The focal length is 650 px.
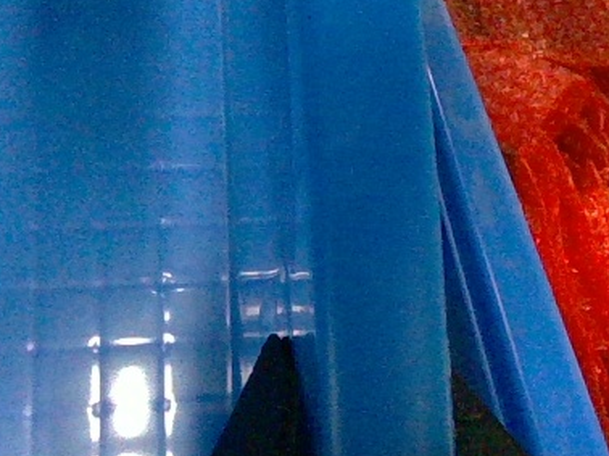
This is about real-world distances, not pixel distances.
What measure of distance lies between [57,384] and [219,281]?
6.6cm

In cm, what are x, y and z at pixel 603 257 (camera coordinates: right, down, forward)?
(12.2, 1.2, 26.6)

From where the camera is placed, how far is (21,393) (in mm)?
219

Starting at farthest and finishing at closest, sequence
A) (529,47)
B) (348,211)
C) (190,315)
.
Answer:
1. (529,47)
2. (190,315)
3. (348,211)

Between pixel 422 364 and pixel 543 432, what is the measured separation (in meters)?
0.111

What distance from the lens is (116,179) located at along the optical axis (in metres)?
0.246

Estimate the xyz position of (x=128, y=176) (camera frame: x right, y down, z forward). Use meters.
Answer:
(-0.067, -0.020, 0.247)

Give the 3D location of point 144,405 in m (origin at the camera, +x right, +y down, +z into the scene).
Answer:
(-0.055, 0.061, 0.224)

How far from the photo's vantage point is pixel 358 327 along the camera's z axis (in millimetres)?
68

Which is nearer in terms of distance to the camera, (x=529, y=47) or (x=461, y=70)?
(x=461, y=70)

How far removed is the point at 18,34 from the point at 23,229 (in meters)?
0.081

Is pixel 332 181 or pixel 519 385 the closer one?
pixel 332 181

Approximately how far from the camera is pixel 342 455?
0.233 feet

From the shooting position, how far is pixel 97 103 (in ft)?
0.827

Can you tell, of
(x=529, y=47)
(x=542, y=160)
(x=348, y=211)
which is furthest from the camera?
(x=529, y=47)

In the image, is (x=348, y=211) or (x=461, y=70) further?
(x=461, y=70)

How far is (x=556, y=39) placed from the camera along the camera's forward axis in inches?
15.17

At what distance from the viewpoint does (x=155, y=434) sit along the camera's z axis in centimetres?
22.1

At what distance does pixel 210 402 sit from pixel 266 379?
0.140 m

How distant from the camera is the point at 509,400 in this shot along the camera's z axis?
0.163 m

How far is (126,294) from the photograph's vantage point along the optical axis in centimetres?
23.4

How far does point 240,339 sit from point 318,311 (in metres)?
0.146
